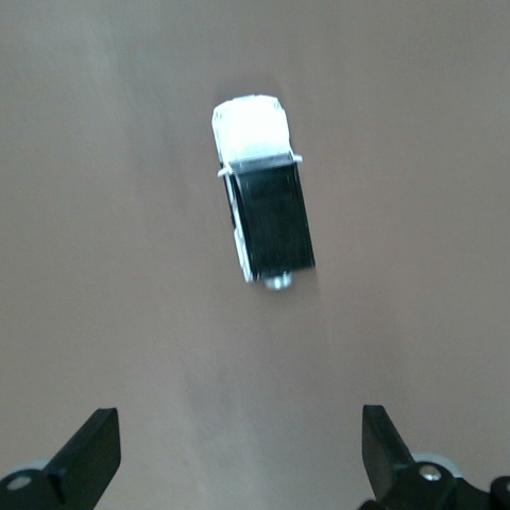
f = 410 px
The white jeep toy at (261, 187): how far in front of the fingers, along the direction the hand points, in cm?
10.8

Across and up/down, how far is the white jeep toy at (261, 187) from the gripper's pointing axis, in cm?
0.6 right / 9.9 up

